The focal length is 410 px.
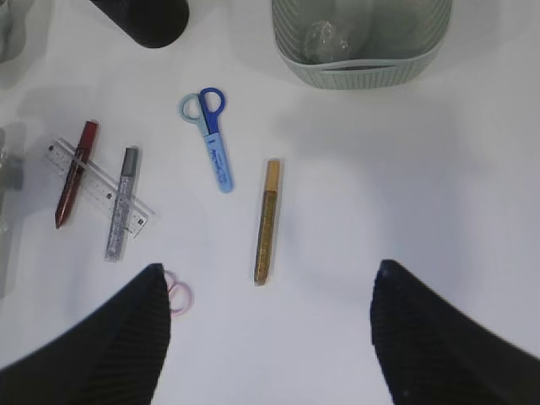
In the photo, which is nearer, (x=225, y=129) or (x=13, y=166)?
(x=225, y=129)

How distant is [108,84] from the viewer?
51.1 cm

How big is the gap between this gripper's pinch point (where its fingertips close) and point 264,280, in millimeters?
315

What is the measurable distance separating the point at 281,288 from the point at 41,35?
0.449m

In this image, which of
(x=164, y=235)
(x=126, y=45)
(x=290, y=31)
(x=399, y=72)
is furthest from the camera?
(x=126, y=45)

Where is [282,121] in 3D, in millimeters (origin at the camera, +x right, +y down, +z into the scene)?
(11, -71, 454)

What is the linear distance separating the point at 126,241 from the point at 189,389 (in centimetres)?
17.3

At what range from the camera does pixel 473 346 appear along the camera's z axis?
7.5 centimetres

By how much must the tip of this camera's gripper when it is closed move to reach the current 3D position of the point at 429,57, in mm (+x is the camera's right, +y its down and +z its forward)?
(137, -136, 239)

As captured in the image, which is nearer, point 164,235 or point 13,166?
point 164,235

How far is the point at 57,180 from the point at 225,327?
0.892 ft

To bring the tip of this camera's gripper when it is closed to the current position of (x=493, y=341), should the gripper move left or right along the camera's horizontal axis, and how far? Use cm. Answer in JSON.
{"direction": "right", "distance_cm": 4.3}

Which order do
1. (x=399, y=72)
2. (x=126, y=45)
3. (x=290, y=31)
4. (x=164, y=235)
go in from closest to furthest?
(x=399, y=72), (x=290, y=31), (x=164, y=235), (x=126, y=45)

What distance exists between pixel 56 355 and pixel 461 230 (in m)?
0.391

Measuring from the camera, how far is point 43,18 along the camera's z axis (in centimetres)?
54.7

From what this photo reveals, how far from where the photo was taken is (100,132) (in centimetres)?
50.4

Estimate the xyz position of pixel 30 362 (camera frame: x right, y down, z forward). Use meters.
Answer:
(-0.042, 0.030, 0.072)

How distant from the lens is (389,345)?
0.345 ft

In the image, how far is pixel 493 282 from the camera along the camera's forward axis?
1.266ft

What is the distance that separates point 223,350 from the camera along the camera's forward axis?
1.419 ft

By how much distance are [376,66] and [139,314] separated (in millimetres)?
320

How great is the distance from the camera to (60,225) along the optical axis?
0.486 m

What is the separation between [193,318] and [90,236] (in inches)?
6.21

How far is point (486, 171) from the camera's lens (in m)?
0.400

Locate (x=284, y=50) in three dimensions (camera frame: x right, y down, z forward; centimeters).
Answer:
(1.2, -12.6, 38.3)

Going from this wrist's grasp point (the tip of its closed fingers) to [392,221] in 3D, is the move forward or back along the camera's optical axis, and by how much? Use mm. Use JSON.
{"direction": "forward", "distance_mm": 292}

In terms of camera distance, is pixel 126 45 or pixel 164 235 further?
pixel 126 45
